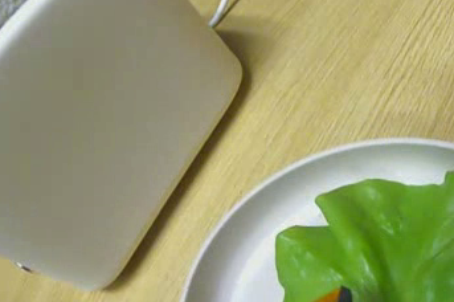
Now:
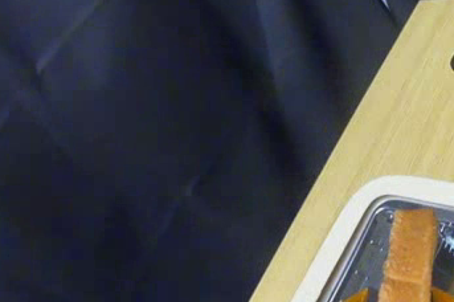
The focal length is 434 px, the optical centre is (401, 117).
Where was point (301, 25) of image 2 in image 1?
out of view
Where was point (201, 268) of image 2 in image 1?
hidden
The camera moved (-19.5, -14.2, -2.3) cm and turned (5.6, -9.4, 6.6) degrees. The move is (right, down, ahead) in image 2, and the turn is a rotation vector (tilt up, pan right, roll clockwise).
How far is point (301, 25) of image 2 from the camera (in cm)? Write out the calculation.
Same point in image 1: out of view, so can't triangulate
Depth ≈ 88.4 cm
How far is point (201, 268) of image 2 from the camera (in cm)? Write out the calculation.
Same point in image 1: hidden, so can't triangulate
Depth ≈ 78.4 cm
